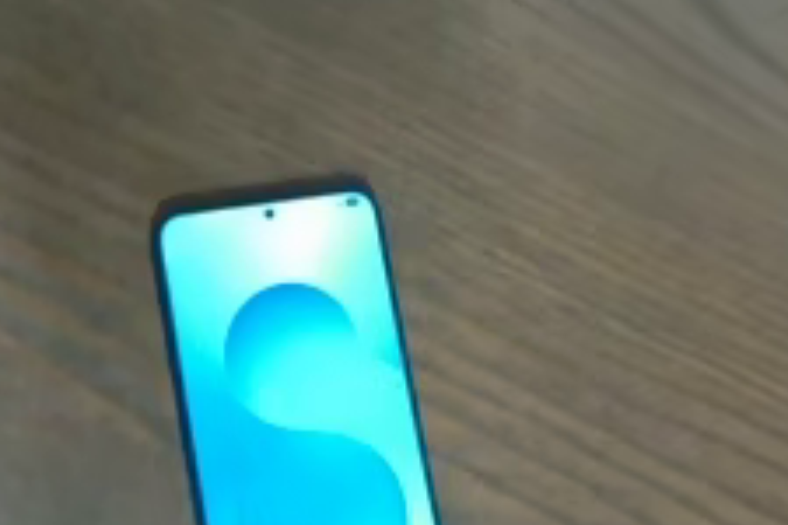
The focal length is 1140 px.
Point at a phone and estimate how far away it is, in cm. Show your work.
Location: (281, 316)
Opposite edges: (191, 472), (422, 433)
Apparent size = √((422 - 191)² + (472 - 433)²) = 234 px
Real size ≈ 7.4 cm
Depth = focal length × real size / apparent size = 1140 × 7.4 / 234 = 36.1 cm
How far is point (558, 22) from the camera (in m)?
0.429
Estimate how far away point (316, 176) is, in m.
0.378
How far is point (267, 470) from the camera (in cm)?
34.3
